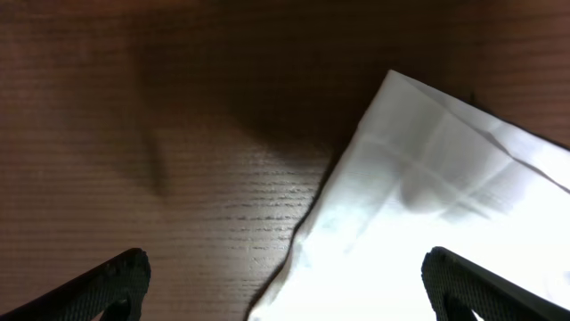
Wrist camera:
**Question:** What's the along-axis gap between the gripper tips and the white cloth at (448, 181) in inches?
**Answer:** Approx. 1.0 inches.

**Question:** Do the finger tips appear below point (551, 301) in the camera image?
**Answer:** No.

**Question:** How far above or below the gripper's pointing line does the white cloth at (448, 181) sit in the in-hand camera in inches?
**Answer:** The white cloth at (448, 181) is 0.6 inches up.

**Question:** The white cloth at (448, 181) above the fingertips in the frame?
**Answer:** Yes.

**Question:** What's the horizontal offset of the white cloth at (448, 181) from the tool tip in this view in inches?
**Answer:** 2.5 inches right.

